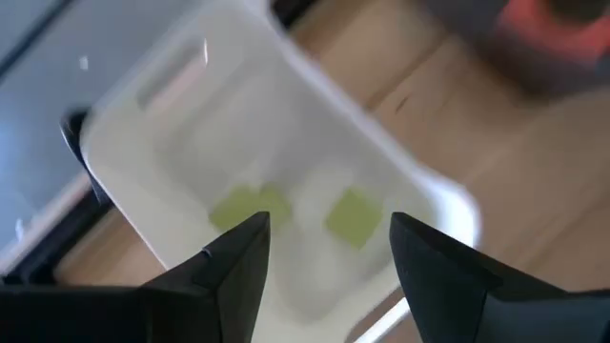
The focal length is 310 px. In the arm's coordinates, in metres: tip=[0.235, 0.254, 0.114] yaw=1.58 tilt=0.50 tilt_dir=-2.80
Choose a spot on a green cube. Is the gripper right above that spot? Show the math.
Green cube: pixel (355, 215)
Spot straight below the gripper: (348, 220)
Error right in the picture ≈ 0.004 m
Error up in the picture ≈ 0.003 m
Picture right, in the arm's axes = (cos(yaw), sin(yaw)) = (cos(1.58), sin(1.58)) = (-0.009, 1.000)
Picture up, in the arm's axes = (-sin(yaw), cos(yaw)) = (-1.000, -0.009)
Move = error right × picture right + error up × picture up = 0.004 × (-0.009, 1.000) + 0.003 × (-1.000, -0.009) = (-0.003, 0.004) m
Target = tip + move = (0.235, 0.254) + (-0.003, 0.004) = (0.232, 0.258) m
Distance to move = √((-0.003)² + 0.004²) = 0.005 m
Lined up (within 0.02 m)? 0.005 < 0.02, so yes
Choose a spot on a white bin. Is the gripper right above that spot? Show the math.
White bin: pixel (227, 117)
Spot straight below the gripper: (348, 220)
Error right in the picture ≈ -0.095 m
Error up in the picture ≈ 0.081 m
Picture right, in the arm's axes = (cos(yaw), sin(yaw)) = (cos(1.58), sin(1.58)) = (-0.009, 1.000)
Picture up, in the arm's axes = (-sin(yaw), cos(yaw)) = (-1.000, -0.009)
Move = error right × picture right + error up × picture up = -0.095 × (-0.009, 1.000) + 0.081 × (-1.000, -0.009) = (-0.080, -0.096) m
Target = tip + move = (0.235, 0.254) + (-0.080, -0.096) = (0.155, 0.158) m
Distance to move = √((-0.080)² + (-0.096)²) = 0.125 m
Lined up (within 0.02 m)? 0.125 ≥ 0.02, so no
